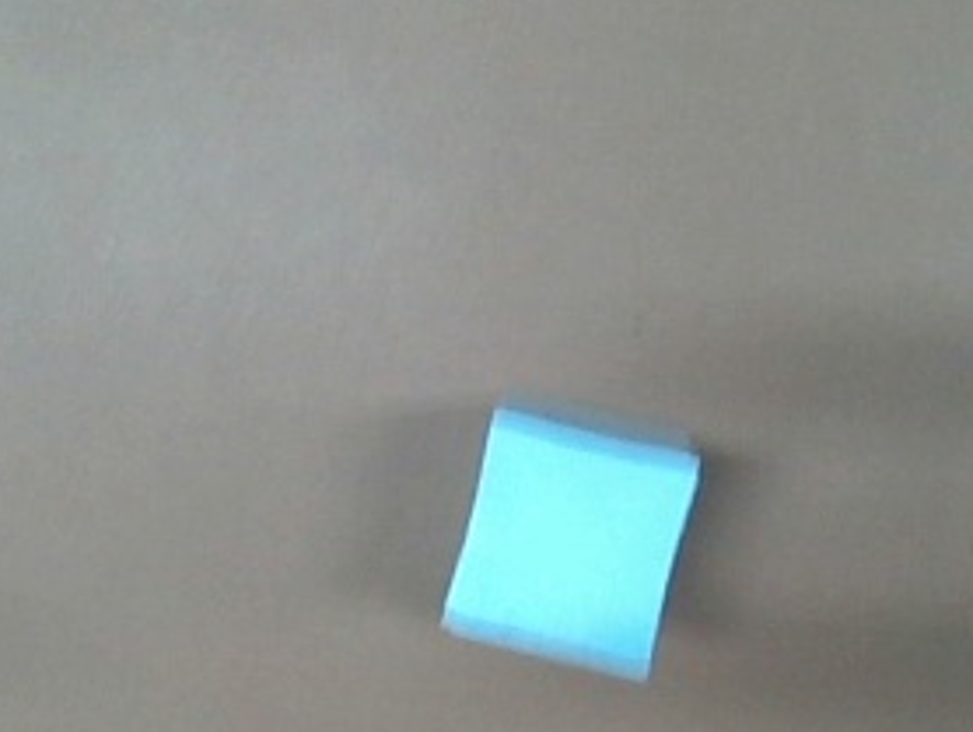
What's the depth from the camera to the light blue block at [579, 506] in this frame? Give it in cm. The camera is 36.8 cm from the light blue block at [579, 506].
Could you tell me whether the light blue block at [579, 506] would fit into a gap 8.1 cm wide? Yes
